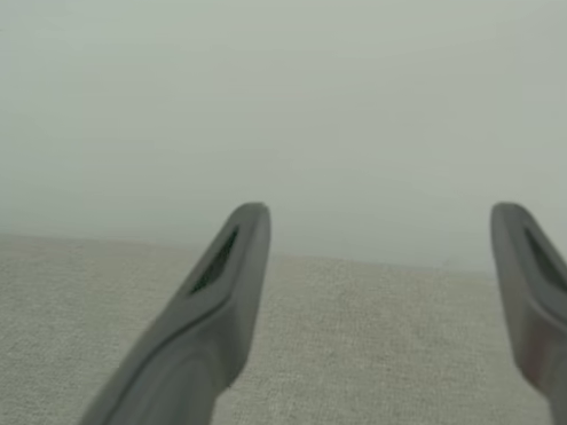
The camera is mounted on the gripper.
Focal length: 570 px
point <393, 175> distance from lens	0.598m.
farther target (point <53, 22>, point <139, 400>)	Point <53, 22>.
farther from viewpoint point <268, 12> vs point <48, 144>	Point <48, 144>.
point <441, 380> depth value	0.327m.
distance from camera to point <22, 36>	0.645m.
point <22, 36> → point <441, 380> length	0.571m.
